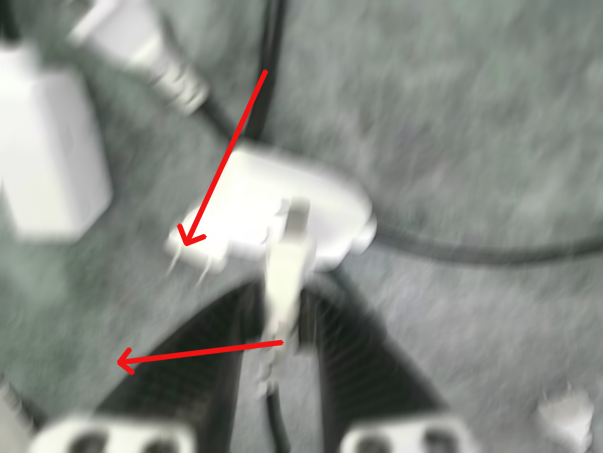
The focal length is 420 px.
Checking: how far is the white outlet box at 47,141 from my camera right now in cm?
12.3 centimetres.
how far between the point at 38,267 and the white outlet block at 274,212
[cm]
My estimate is 11.3 centimetres.
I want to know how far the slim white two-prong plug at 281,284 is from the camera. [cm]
Depth: 12.9 centimetres.
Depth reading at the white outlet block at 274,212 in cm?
Maybe 13.6 centimetres.
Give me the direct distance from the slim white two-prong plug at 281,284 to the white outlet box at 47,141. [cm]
roughly 7.9 centimetres
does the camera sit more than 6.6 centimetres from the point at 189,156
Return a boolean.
True
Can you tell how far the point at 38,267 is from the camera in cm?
17.8 centimetres.
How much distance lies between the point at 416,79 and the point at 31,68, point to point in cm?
They're about 11.6 centimetres apart.
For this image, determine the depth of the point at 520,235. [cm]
Approximately 16.8 centimetres.
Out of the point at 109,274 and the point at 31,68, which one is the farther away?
Probably the point at 109,274.
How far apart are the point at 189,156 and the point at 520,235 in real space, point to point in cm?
Roughly 13.0 centimetres in a straight line.
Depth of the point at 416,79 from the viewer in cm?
Around 13.8 centimetres.
